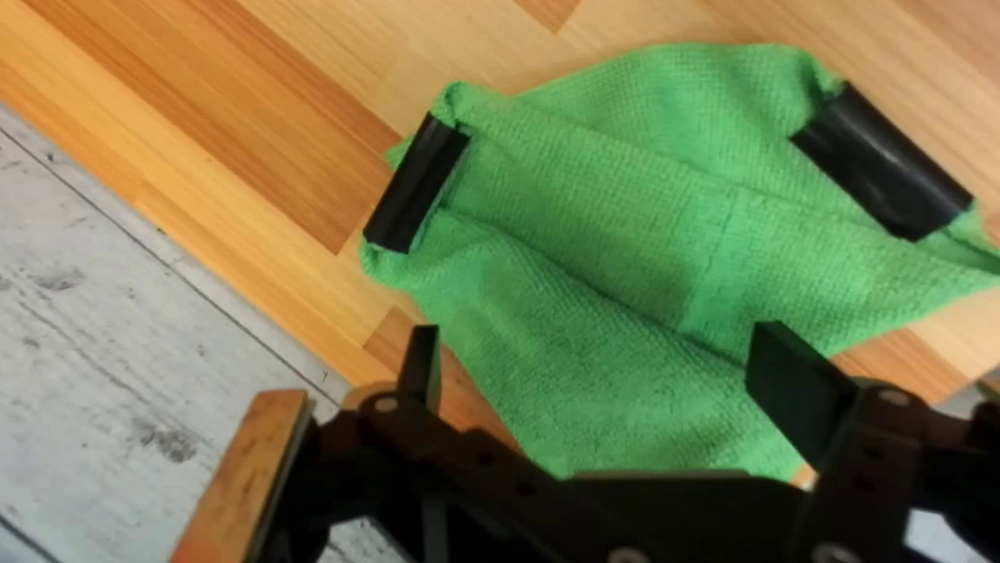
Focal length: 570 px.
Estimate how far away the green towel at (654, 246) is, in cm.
19.5
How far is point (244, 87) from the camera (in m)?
0.234
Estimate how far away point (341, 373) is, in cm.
27.5
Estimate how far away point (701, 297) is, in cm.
19.9
